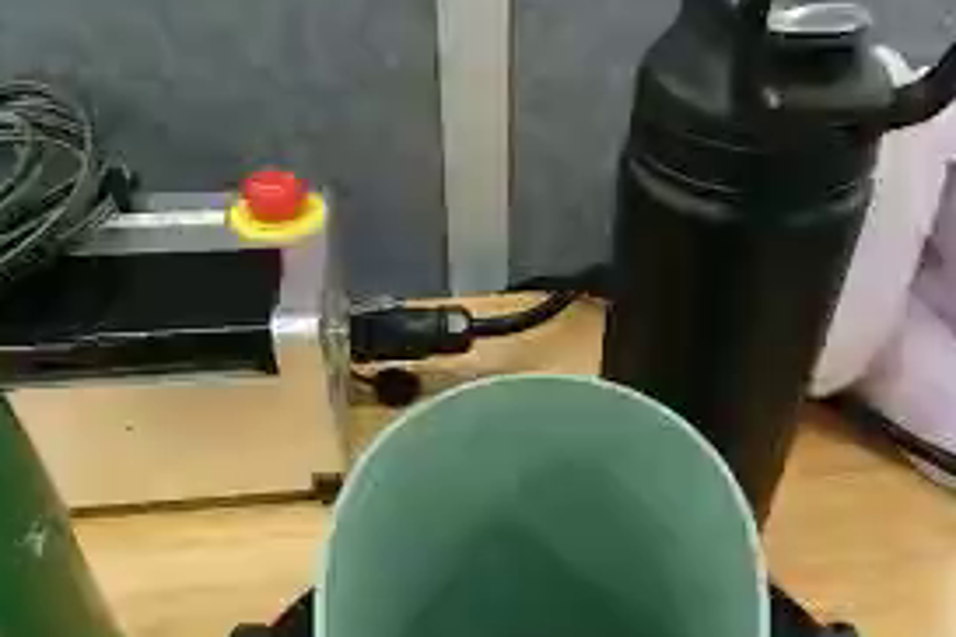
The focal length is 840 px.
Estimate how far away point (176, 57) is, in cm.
46.3
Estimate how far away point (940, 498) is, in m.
0.426
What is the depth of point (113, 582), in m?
0.369
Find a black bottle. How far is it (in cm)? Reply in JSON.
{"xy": [772, 96], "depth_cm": 18.7}
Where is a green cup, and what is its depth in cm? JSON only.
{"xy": [537, 586], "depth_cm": 19.4}
